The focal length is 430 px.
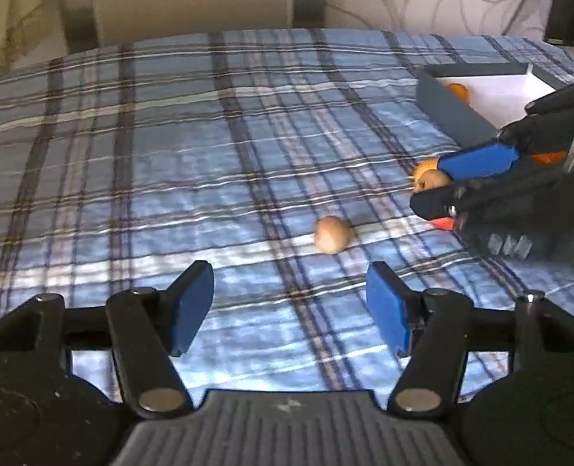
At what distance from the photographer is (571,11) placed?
2.076ft

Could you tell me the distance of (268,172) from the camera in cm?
34.5

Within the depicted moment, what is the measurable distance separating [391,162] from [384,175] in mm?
20

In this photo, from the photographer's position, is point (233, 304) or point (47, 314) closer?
point (47, 314)

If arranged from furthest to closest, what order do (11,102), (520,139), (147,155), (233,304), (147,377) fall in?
(11,102), (147,155), (233,304), (520,139), (147,377)

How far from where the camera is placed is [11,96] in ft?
1.35

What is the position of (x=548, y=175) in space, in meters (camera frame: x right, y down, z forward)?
(0.111, -0.021, 0.160)

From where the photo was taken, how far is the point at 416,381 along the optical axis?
69 mm

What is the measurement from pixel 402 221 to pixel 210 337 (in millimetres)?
159

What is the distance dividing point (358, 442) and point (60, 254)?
0.906 ft

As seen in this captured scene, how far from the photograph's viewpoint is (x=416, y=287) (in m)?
0.26

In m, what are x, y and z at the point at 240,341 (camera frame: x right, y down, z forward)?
(-0.025, 0.060, 0.232)

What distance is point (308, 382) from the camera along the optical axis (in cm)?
20.9

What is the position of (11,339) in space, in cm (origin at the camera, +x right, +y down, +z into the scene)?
(-5.8, 2.5, 7.7)

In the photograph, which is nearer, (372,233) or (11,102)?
(372,233)

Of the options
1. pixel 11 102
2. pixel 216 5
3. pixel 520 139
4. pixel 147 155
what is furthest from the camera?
pixel 216 5

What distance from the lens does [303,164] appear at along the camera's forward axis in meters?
0.35

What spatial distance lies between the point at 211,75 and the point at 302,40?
0.419 ft

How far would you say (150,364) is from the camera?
7.5 cm

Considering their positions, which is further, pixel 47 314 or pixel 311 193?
pixel 311 193

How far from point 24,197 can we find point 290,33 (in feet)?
1.20

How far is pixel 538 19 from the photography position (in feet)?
2.38

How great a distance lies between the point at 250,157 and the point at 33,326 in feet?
0.96
